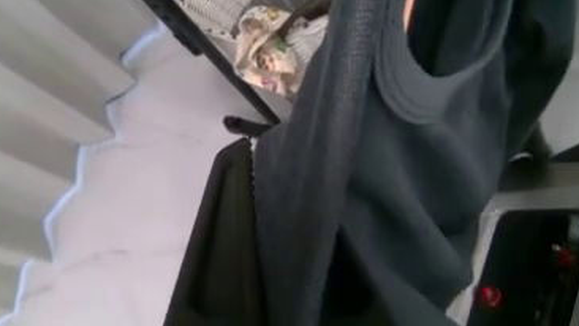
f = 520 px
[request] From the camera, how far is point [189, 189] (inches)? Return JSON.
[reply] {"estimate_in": 52.7}
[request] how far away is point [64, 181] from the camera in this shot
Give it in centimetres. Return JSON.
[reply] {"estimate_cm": 145.2}
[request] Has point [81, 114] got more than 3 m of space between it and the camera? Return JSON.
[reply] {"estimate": false}
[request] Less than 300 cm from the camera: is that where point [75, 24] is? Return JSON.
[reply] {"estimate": true}
